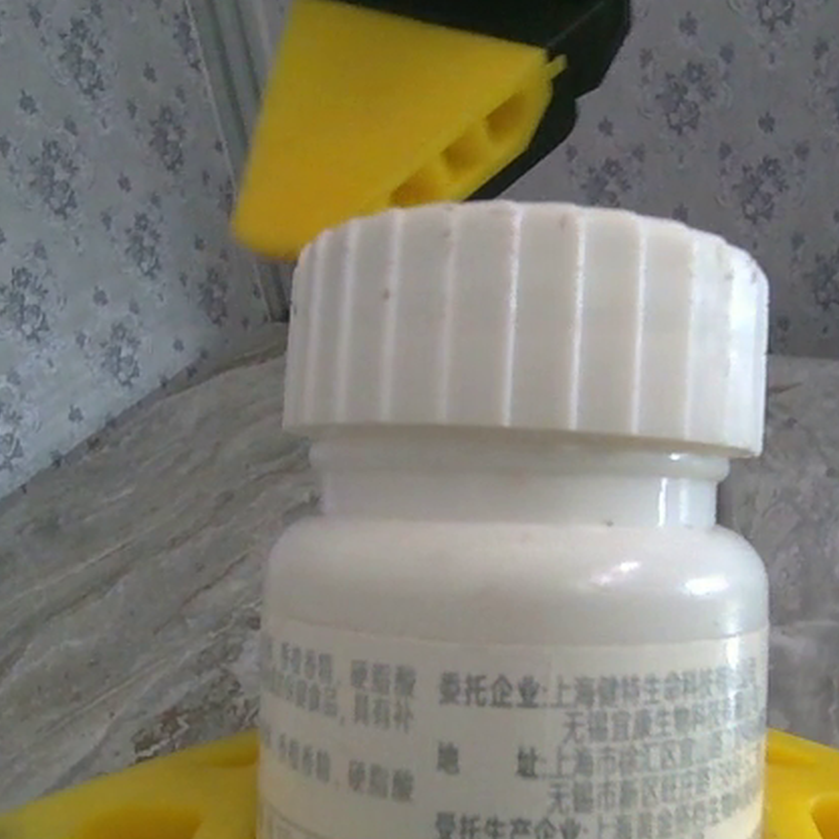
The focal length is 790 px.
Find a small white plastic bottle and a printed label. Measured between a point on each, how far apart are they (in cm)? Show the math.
Small white plastic bottle: at (515, 626), depth ~ 5.0 cm
Printed label: at (466, 797), depth ~ 5.0 cm
Gap in the image plane ~ 1.1 cm
Depth gap = 5.0 - 5.0 = 0.0 cm
Distance = sqrt(gap in the image plane**2 + depth gap**2) = sqrt(1.1**2 + 0.0**2) = 1.1 cm
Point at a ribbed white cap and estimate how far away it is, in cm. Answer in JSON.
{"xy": [511, 315], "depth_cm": 5.2}
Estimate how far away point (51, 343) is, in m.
0.53
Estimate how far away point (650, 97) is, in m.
0.57
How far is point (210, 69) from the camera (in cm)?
64.0
